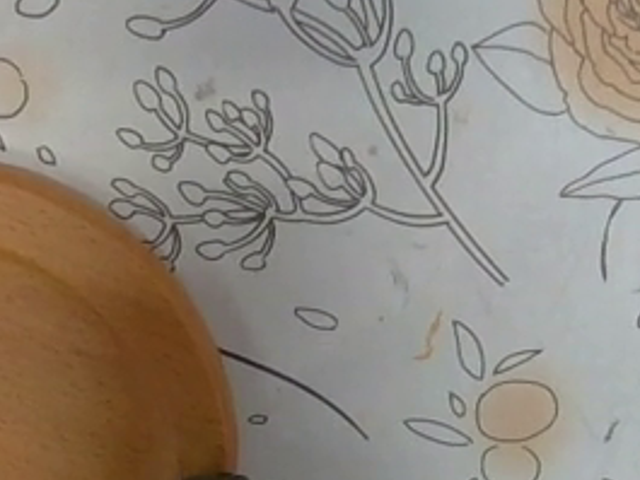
<question>Estimate depth: the spot at column 249, row 150.</question>
<answer>About 14.3 centimetres from the camera.</answer>
<question>Estimate depth: the spot at column 341, row 133.</question>
<answer>About 14.2 centimetres from the camera.</answer>
<question>Estimate depth: the spot at column 293, row 336.</question>
<answer>About 14.9 centimetres from the camera.</answer>
<question>Estimate depth: the spot at column 51, row 317.</question>
<answer>About 14.1 centimetres from the camera.</answer>
<question>Estimate depth: the spot at column 602, row 445.</question>
<answer>About 15.5 centimetres from the camera.</answer>
